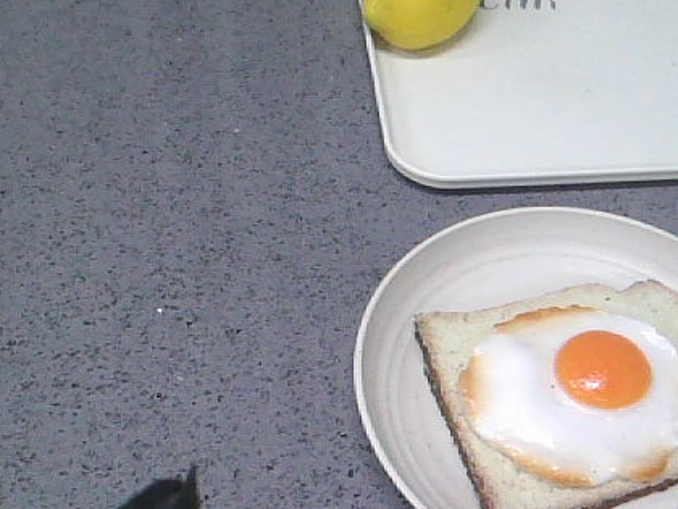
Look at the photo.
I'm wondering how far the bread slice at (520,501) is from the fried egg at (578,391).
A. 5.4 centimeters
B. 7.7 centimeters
A. 5.4 centimeters
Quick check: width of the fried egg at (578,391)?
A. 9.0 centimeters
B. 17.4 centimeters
A. 9.0 centimeters
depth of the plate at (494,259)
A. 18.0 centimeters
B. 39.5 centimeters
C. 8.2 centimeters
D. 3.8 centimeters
B. 39.5 centimeters
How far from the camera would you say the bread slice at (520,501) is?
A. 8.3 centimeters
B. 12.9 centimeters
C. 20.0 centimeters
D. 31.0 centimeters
D. 31.0 centimeters
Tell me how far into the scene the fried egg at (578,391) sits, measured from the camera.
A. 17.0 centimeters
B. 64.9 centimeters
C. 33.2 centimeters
C. 33.2 centimeters
